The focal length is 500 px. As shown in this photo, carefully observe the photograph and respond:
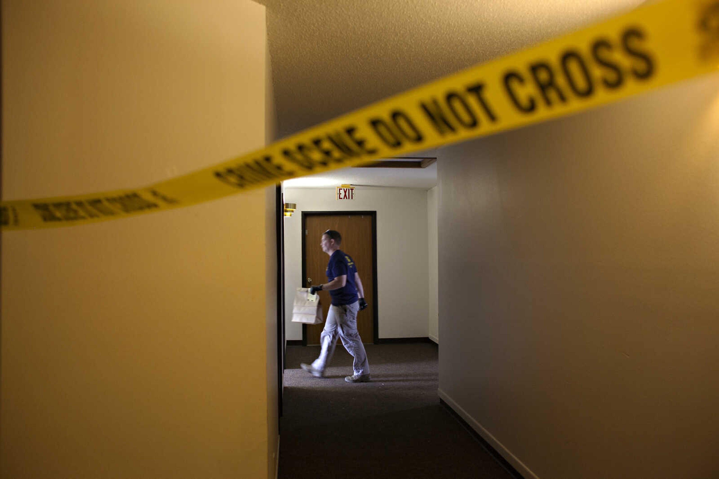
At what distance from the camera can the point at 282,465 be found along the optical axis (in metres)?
3.14

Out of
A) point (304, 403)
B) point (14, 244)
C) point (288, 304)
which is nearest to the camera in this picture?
point (14, 244)

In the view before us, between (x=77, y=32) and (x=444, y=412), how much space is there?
3.69 metres

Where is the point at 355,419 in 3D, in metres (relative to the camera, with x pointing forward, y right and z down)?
(3.99, -0.03, 1.44)

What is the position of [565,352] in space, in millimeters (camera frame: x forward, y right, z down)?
(2469, 1011, 554)

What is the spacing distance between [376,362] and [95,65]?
16.9ft

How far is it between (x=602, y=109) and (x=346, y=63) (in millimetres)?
1305

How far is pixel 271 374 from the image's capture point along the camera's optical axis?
7.91 ft

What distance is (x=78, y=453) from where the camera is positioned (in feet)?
5.42

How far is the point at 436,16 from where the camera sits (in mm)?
2133

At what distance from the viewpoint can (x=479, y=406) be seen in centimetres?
357

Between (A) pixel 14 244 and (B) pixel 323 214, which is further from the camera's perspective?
(B) pixel 323 214

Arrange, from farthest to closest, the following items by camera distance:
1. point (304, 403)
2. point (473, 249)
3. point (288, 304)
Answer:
point (288, 304) → point (304, 403) → point (473, 249)

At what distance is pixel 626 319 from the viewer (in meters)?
2.01

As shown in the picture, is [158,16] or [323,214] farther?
[323,214]

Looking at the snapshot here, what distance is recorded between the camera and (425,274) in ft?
25.0

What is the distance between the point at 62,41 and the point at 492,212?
99.9 inches

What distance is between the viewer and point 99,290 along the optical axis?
5.46 ft

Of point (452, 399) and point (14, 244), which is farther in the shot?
point (452, 399)

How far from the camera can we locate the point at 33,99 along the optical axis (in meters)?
1.61

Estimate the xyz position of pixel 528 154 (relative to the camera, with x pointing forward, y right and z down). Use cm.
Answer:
(286, 96, -49)

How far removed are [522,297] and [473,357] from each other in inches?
37.0

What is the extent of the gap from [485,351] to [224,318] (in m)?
2.21
